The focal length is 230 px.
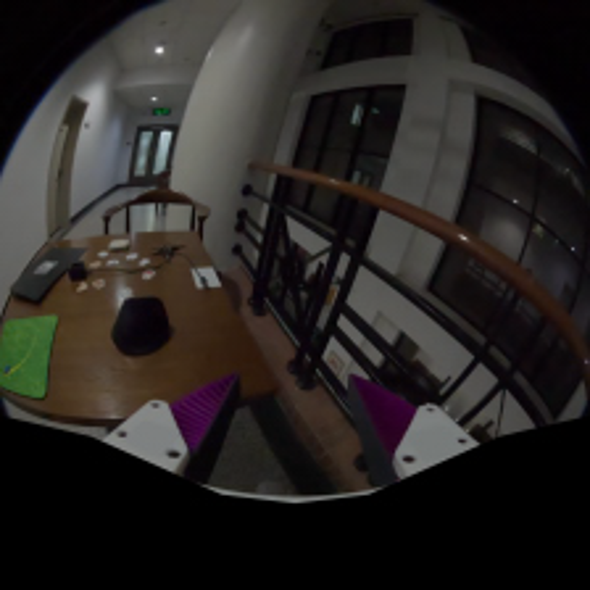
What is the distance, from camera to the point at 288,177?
1.051 meters

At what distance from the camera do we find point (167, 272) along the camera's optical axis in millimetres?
512

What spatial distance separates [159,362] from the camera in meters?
0.296

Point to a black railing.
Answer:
(338, 277)

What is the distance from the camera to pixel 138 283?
1.449 ft

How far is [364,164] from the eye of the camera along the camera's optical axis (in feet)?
12.824

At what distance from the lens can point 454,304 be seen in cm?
286.9

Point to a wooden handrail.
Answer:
[435, 225]

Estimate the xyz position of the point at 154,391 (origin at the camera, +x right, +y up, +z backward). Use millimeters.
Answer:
(-194, -133, -252)

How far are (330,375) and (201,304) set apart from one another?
71.8cm

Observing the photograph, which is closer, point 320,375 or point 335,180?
point 335,180

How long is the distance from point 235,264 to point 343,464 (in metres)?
1.625

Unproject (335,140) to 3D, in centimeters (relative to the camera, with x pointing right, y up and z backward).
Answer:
(91.9, 348.8, -435.1)

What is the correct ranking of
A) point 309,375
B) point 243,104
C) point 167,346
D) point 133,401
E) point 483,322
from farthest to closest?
point 483,322, point 243,104, point 309,375, point 167,346, point 133,401

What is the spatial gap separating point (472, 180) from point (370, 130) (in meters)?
2.392

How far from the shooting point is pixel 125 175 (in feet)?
14.820

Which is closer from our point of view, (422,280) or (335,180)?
(335,180)

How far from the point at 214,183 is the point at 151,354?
1.447m

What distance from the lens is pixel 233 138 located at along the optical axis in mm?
1269
